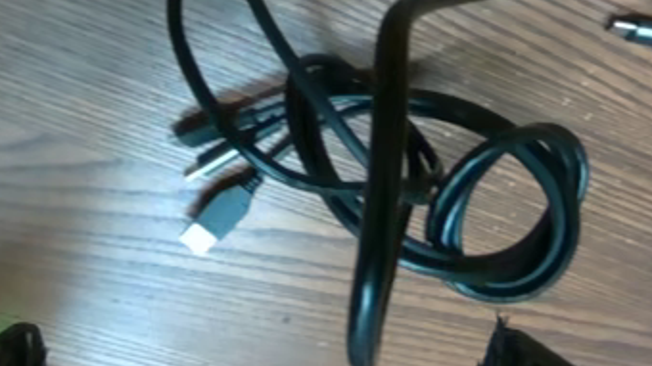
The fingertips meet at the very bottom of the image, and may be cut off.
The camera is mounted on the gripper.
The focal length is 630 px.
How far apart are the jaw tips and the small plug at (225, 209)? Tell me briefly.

18.4 centimetres away.

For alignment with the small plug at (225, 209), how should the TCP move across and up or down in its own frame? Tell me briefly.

Shift 2.1 centimetres left and 7.9 centimetres down.

